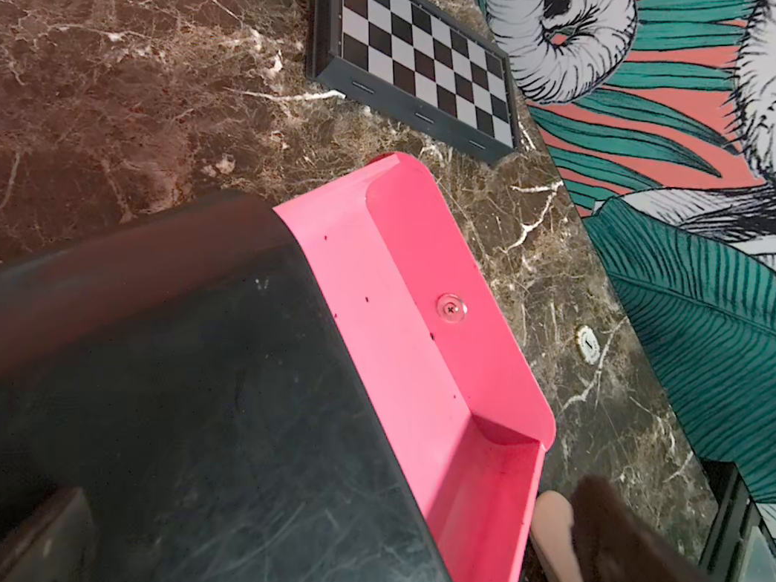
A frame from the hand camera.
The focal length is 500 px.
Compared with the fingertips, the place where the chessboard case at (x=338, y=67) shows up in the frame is higher.
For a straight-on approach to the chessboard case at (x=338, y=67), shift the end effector 0.9 centimetres right and 1.1 centimetres up.
